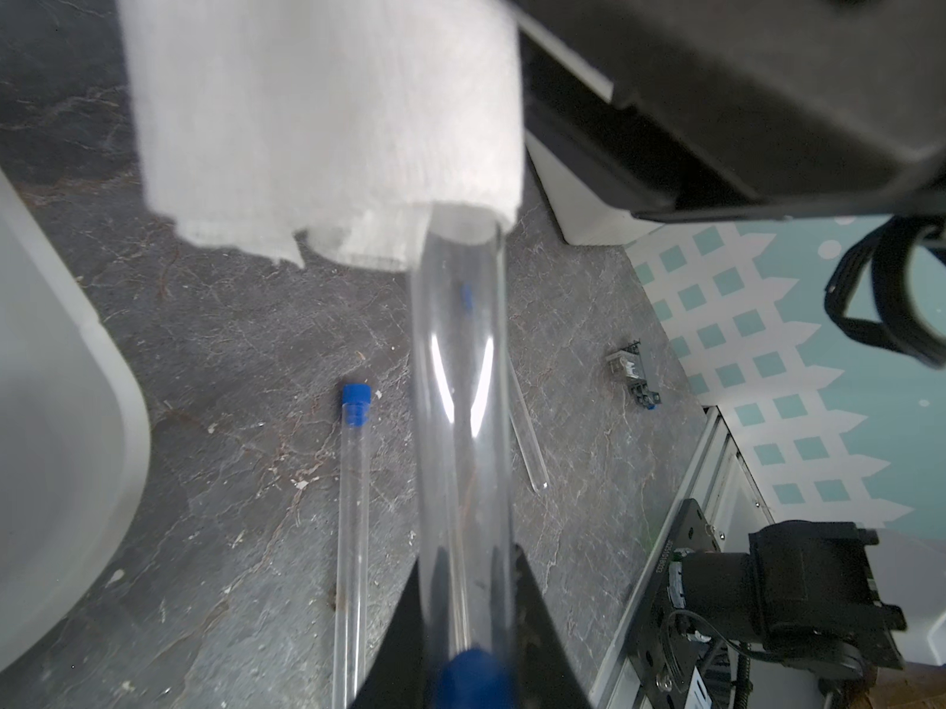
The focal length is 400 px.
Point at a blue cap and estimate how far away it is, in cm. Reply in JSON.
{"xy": [356, 392], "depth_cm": 22.4}
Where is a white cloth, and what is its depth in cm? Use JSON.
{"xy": [325, 116], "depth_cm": 5.1}
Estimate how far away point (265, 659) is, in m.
0.165
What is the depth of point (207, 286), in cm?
19.9
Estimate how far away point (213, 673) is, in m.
0.154
